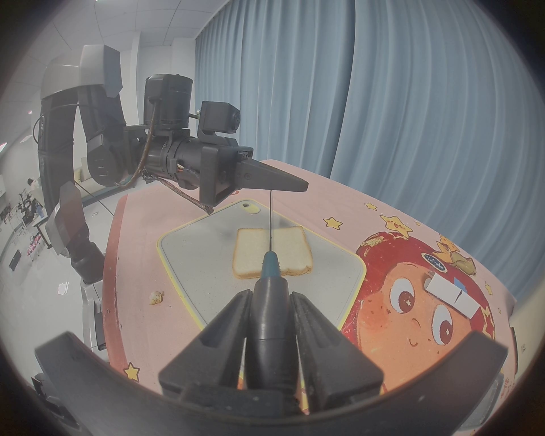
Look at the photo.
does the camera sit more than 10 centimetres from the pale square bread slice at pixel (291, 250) yep
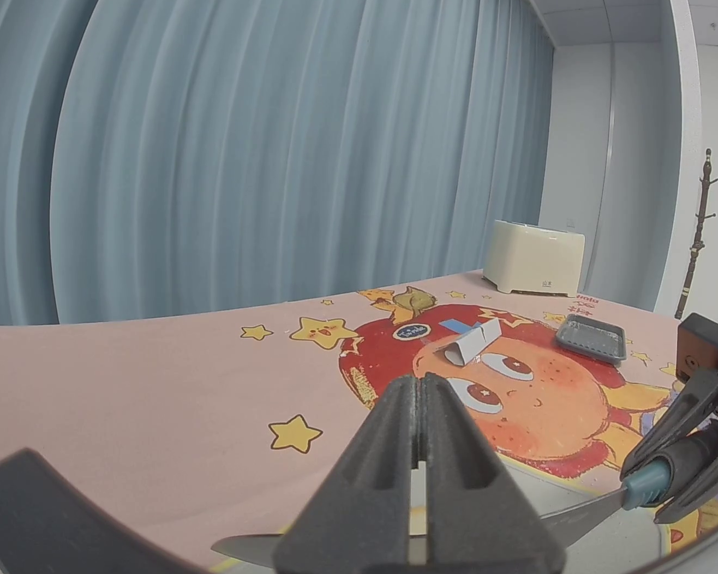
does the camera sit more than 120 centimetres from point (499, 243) nope
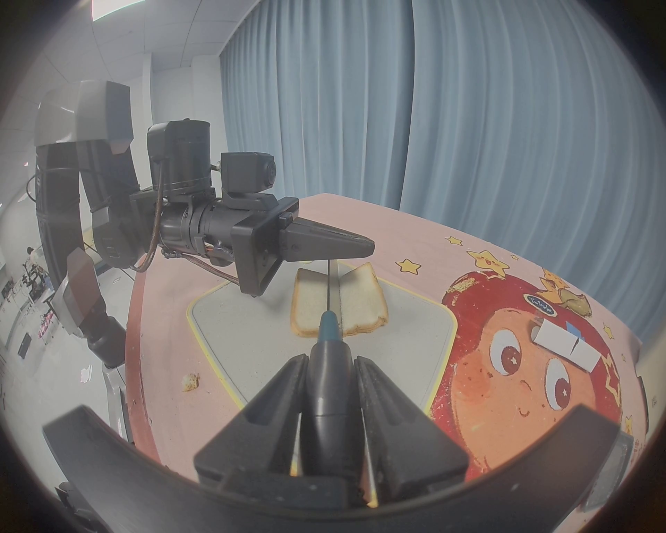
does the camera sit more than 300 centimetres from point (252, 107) nope
